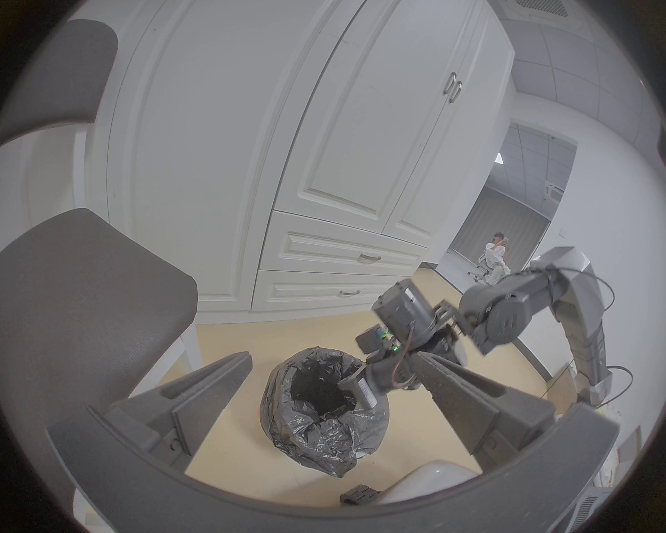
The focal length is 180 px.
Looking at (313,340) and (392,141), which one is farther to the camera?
(313,340)

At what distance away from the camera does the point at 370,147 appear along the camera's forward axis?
1.389 ft

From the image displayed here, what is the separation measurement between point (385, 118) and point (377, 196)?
0.763ft

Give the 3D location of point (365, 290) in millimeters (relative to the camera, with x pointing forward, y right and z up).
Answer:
(820, 157, -108)

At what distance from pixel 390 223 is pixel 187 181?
2.029ft

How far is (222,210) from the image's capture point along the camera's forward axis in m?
0.364

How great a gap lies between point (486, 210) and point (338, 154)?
5638 millimetres

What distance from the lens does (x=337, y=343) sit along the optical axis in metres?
0.716

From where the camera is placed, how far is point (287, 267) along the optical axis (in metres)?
0.547

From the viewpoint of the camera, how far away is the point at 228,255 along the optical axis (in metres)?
0.436

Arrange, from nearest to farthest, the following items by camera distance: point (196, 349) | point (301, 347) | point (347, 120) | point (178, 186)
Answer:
point (196, 349) → point (178, 186) → point (347, 120) → point (301, 347)

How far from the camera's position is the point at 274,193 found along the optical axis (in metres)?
0.397

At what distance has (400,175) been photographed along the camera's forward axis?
518 millimetres

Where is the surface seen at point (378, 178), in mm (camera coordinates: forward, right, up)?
(496, 142, 265)

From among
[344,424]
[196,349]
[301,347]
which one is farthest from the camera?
[301,347]

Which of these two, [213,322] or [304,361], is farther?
[213,322]

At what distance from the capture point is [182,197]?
11.94 inches

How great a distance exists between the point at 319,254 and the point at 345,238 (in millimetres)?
100

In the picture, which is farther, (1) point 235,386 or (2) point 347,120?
(2) point 347,120

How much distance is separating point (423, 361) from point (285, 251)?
47.4cm

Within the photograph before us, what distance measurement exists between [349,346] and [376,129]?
779mm

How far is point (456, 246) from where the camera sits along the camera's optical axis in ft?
15.027

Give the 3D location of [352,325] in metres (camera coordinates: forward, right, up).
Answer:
(0.843, 0.100, -0.282)
